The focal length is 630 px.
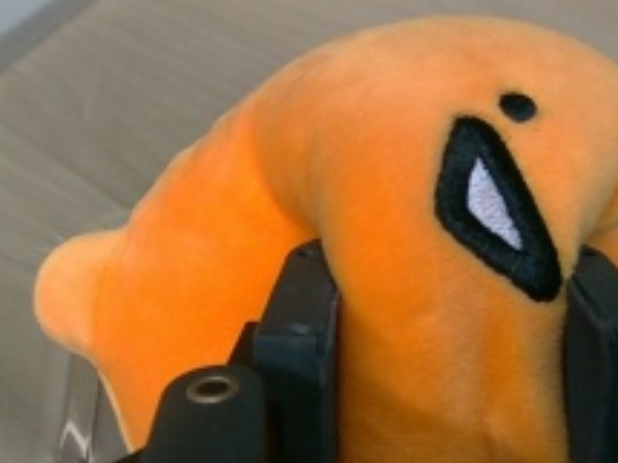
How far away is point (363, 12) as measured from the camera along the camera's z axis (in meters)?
0.263

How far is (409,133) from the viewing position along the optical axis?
0.280 ft

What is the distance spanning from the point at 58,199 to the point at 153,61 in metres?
0.070

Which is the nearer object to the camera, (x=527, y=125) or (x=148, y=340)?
(x=527, y=125)

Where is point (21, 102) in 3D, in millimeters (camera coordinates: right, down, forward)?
(-124, -56, 290)

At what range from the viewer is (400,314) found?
8.2cm

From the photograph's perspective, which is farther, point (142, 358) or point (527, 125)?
point (142, 358)

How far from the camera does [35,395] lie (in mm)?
252

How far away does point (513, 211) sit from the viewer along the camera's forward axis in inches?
3.21

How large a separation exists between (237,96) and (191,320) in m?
0.161

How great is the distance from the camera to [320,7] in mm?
269

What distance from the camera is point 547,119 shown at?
0.282 ft

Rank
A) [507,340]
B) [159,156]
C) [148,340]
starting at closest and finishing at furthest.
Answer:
1. [507,340]
2. [148,340]
3. [159,156]

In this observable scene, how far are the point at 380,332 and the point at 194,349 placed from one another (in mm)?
52

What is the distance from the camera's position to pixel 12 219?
0.275 meters

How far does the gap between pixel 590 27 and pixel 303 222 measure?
0.640ft

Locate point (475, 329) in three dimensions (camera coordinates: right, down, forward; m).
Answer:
(0.022, 0.013, 0.080)

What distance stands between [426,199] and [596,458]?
3.9 cm

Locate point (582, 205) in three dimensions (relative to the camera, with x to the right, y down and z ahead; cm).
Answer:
(3.8, -0.4, 8.4)

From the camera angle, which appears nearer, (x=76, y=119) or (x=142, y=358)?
(x=142, y=358)

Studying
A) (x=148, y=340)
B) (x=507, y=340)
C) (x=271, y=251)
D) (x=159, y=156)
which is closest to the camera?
(x=507, y=340)

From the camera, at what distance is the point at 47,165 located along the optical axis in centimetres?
27.8

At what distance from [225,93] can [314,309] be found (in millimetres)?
202
